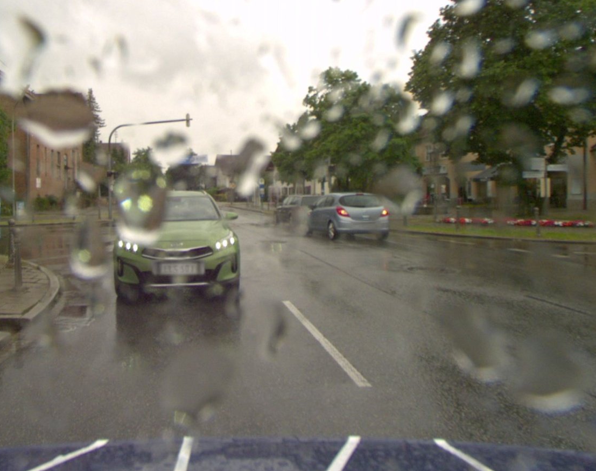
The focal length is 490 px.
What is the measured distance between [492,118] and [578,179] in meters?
14.7

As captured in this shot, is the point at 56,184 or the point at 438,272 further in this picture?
the point at 56,184

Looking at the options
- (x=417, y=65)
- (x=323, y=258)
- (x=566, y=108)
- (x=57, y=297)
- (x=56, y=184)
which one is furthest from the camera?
(x=56, y=184)

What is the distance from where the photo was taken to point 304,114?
54.0m

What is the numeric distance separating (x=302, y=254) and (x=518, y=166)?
56.5 feet

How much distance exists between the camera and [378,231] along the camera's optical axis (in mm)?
14206

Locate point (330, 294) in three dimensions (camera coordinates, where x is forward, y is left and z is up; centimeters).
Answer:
(797, -39, -88)

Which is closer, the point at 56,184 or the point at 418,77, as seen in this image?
the point at 418,77

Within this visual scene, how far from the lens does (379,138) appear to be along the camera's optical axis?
131ft

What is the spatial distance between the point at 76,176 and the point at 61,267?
167 ft

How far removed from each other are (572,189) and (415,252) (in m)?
25.9

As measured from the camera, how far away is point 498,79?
21855 mm

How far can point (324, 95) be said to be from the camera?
177 ft

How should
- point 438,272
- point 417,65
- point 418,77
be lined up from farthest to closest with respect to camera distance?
point 417,65
point 418,77
point 438,272

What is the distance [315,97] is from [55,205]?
29.4 meters

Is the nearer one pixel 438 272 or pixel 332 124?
pixel 438 272

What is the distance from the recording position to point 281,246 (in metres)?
14.3

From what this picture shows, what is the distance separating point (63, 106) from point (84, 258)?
48234 millimetres

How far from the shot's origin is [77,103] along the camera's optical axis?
52.6 metres

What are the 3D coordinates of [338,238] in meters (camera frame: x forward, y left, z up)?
(14.41, -0.95, -0.05)

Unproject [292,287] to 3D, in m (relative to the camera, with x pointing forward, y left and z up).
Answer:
(8.41, 0.20, -0.84)

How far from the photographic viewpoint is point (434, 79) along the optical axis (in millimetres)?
24987

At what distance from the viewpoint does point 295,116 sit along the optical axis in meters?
55.3
